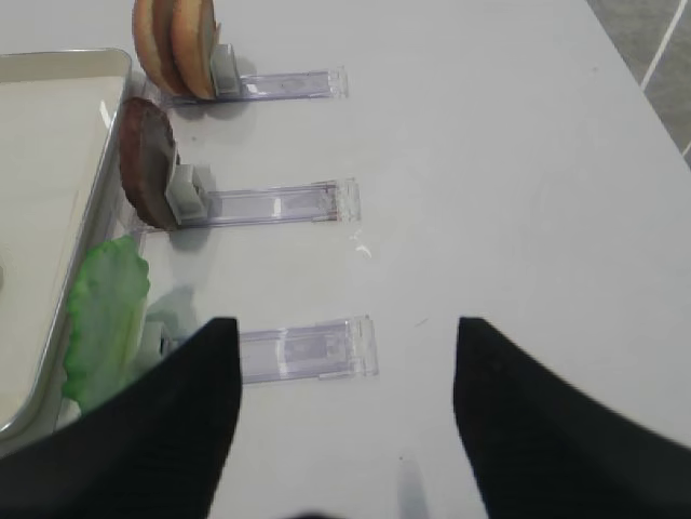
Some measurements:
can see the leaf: YES
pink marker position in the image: not visible
